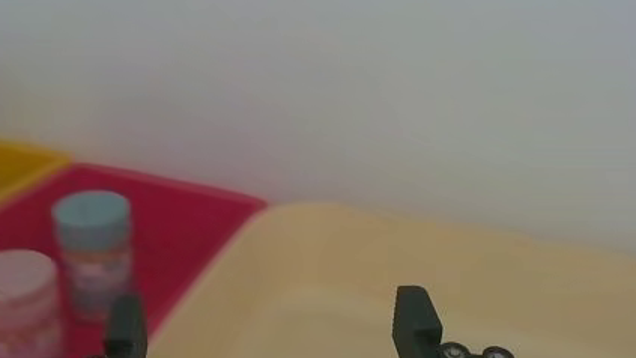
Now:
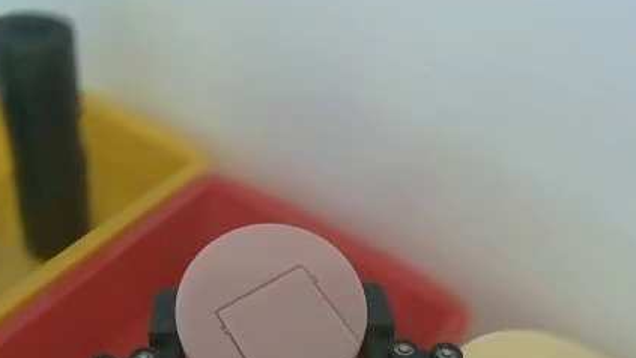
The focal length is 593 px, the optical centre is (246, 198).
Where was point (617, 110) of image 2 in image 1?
[311, 43]
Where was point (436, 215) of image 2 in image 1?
[236, 153]
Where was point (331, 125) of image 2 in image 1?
[154, 110]
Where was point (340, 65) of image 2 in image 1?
[151, 62]
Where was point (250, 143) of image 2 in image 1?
[101, 143]
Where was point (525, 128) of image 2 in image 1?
[269, 71]
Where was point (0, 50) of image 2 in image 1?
out of view
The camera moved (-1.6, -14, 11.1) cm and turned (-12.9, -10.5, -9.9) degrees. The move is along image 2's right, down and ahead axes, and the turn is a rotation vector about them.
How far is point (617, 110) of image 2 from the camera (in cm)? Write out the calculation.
Match in image 1: (311, 43)
Lens distortion: small
With the camera's turn undone = (311, 43) rotated by (12.9, 10.5, 9.9) degrees = (478, -96)
Parallax in y = -96 - 110 = -206 px
Pixels from centre = -96 - 198 = -294 px
Depth = (focal length * move down - pixels from centre * move ahead) / parallax = (593 * (-14) - (-294) * 11.1) / (-206) = (-8302 - (-3263.4)) / (-206) = -5038.6 / (-206) = 24.5 cm
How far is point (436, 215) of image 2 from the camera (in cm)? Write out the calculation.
Match in image 1: (236, 153)
Lens distortion: small
With the camera's turn undone = (236, 153) rotated by (12.9, 10.5, 9.9) degrees = (368, 21)
Parallax in y = 21 - 215 = -194 px
Pixels from centre = 21 - 198 = -177 px
Depth = (focal length * move down - pixels from centre * move ahead) / parallax = (593 * (-14) - (-177) * 11.1) / (-194) = (-8302 - (-1964.7)) / (-194) = -6337.3 / (-194) = 32.7 cm
